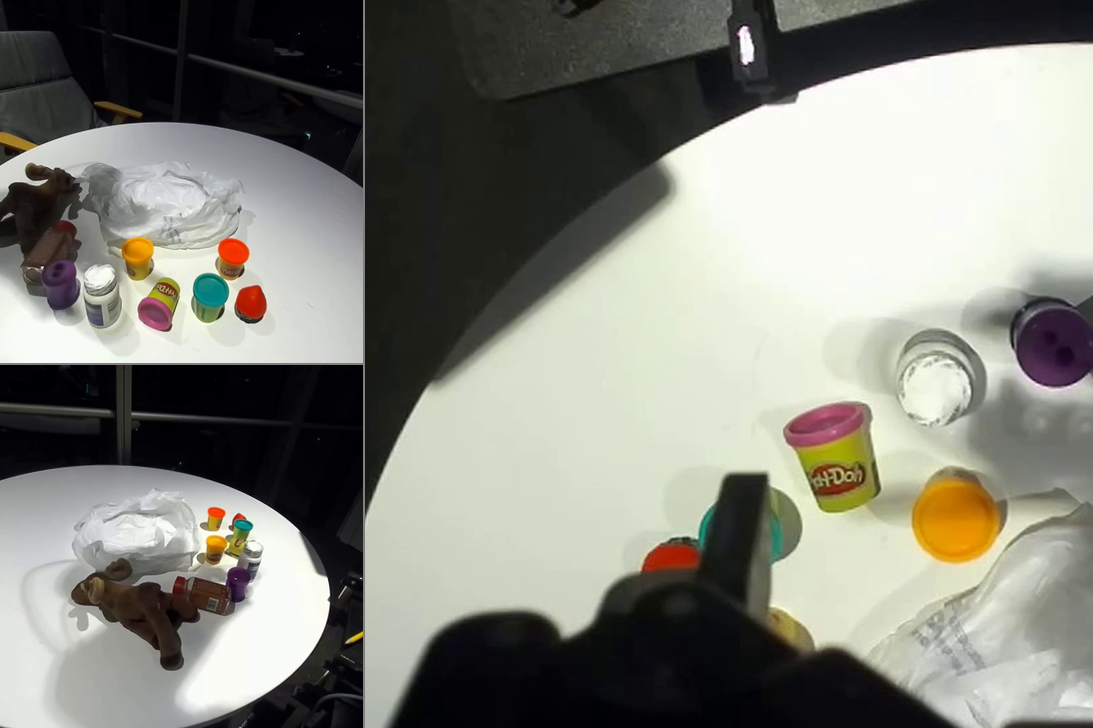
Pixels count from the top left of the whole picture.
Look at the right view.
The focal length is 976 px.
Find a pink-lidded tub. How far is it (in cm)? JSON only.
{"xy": [840, 461], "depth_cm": 58.6}
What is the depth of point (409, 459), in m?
0.664
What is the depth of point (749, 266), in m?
0.613
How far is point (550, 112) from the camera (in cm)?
145.7
